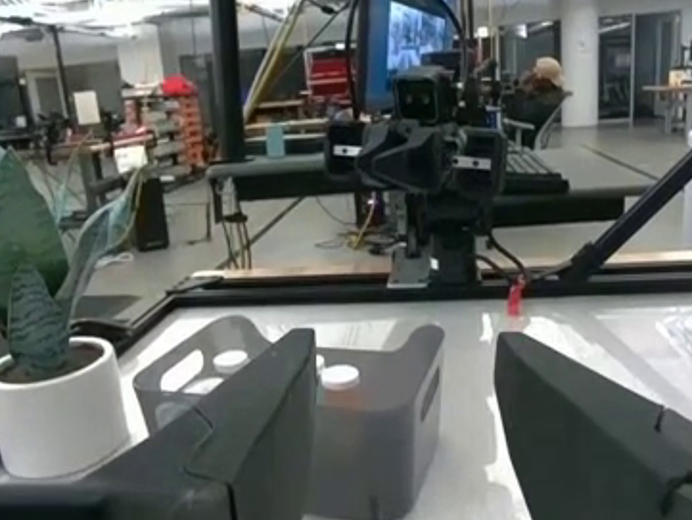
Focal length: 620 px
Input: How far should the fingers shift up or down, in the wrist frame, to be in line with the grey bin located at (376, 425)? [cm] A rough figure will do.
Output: 15 centimeters down.
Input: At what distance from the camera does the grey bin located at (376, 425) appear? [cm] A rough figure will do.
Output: 34 centimeters.
